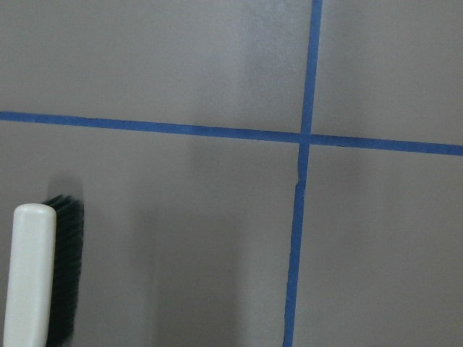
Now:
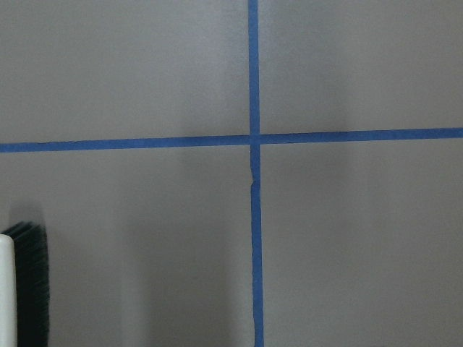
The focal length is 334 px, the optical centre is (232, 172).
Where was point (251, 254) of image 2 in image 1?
[288, 254]
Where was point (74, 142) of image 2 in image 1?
[121, 121]
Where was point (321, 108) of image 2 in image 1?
[376, 114]
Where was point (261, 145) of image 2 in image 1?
[311, 145]
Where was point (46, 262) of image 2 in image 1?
[81, 238]
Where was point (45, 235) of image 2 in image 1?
[82, 211]
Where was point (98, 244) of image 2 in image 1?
[134, 226]
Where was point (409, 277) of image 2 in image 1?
[447, 295]
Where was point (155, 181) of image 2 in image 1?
[199, 170]
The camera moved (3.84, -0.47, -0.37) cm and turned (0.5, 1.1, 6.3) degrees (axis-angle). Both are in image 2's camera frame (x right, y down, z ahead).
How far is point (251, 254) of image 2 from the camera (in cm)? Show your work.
In image 1: (288, 254)
Lens distortion: small
With the camera's turn undone = (288, 254) rotated by (-0.5, -1.1, -6.3) degrees = (290, 251)
Shift in x = 290 - 251 = 39 px
Pixels from centre = 290 - 232 = 58 px
Depth = (focal length * move right - pixels from centre * move ahead) / shift = (334 * 3.84 - 58 * (-0.37)) / 39 = (1282.56 - (-21.46)) / 39 = 1304.02 / 39 = 33.4 cm
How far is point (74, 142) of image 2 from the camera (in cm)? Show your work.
In image 1: (121, 121)
Lens distortion: small
With the camera's turn undone = (121, 121) rotated by (-0.5, -1.1, -6.3) degrees = (109, 137)
Shift in x = 109 - 74 = 35 px
Pixels from centre = 109 - 232 = -123 px
Depth = (focal length * move right - pixels from centre * move ahead) / shift = (334 * 3.84 - (-123) * (-0.37)) / 35 = (1282.56 - 45.51) / 35 = 1237.05 / 35 = 35.3 cm
